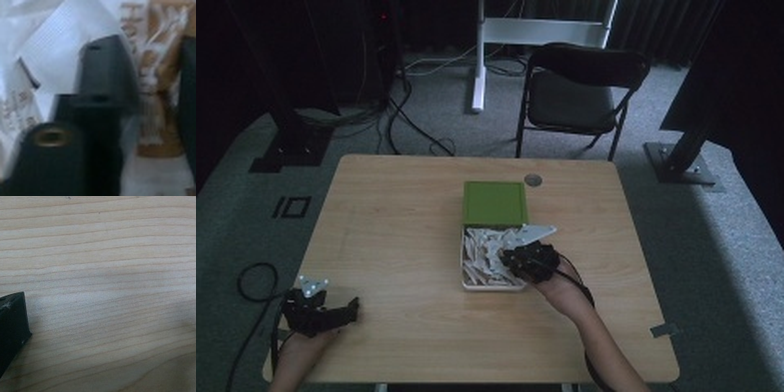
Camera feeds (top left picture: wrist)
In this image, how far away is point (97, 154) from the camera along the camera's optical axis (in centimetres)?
7.7

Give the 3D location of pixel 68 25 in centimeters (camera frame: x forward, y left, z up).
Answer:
(9.4, 0.7, 1.6)

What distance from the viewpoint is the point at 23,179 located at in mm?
62

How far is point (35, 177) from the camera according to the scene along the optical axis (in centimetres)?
6.3

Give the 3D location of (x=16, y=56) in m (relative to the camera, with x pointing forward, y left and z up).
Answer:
(0.111, 0.022, 0.011)

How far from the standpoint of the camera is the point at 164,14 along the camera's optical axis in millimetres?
92

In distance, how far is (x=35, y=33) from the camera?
104 millimetres

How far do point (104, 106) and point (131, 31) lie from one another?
2.6cm

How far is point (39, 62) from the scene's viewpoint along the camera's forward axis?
0.099 meters

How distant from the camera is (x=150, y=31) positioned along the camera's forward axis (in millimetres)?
92

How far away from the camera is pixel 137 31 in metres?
0.092

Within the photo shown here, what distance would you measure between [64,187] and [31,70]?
50 millimetres

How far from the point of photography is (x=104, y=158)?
7.7 centimetres

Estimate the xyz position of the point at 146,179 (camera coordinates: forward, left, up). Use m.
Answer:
(0.085, -0.010, -0.016)
